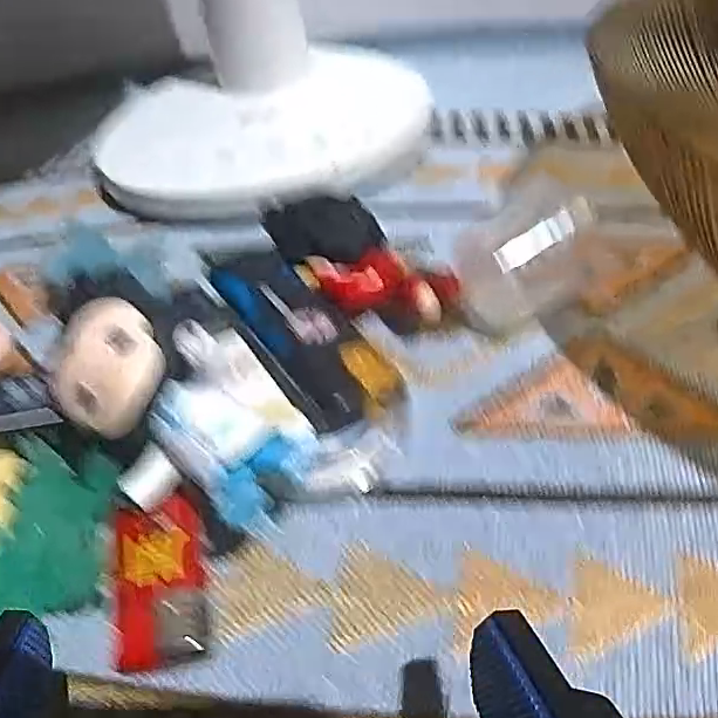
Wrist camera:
Which way the white lamp moves to reach the red lighter, left or right in the image: left.
In this shot, the vertical image direction of the red lighter with respect to the white lamp is down.
the white lamp is the destination; in depth from the camera, the red lighter goes farther
